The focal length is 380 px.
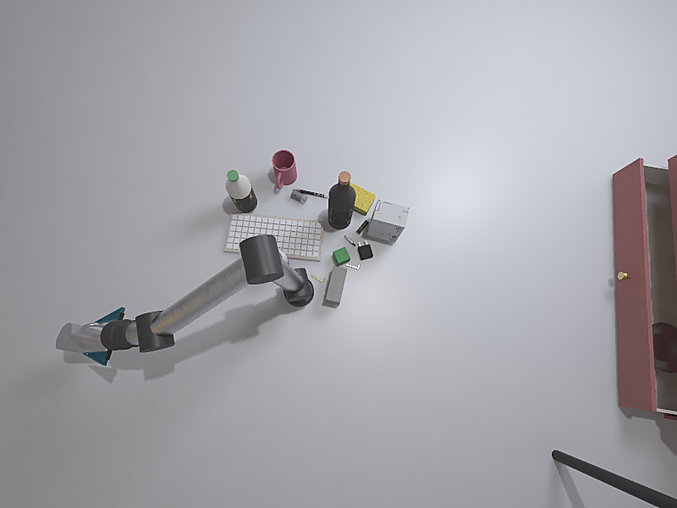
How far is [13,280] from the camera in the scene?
113.3 centimetres

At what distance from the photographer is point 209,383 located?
108.2cm

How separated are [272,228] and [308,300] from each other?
25.8cm

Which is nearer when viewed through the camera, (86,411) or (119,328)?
(119,328)

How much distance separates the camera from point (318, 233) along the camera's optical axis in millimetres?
1192

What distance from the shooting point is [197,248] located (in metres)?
1.181

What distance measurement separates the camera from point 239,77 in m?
1.345

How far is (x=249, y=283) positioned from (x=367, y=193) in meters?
0.629

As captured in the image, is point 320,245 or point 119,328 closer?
point 119,328

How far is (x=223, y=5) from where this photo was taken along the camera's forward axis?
4.668 ft

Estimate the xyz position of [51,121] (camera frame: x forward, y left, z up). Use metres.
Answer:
(1.271, 0.966, 0.445)

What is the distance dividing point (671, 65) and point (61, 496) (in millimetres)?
2451

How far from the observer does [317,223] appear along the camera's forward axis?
120.0 centimetres

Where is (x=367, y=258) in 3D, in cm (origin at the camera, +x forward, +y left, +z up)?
(119.1, -9.2, -1.5)

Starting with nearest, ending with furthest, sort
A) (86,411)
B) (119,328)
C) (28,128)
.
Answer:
(119,328), (86,411), (28,128)

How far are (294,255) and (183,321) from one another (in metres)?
0.462

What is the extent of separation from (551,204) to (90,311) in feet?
4.896

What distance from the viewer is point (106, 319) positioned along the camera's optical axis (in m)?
0.959

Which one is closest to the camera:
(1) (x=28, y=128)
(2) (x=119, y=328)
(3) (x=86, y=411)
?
(2) (x=119, y=328)

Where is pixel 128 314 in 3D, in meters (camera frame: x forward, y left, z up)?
(1.122, 0.623, -0.179)

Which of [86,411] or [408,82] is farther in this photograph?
[408,82]

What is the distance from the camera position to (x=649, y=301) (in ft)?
3.497

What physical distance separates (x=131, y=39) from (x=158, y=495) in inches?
58.58
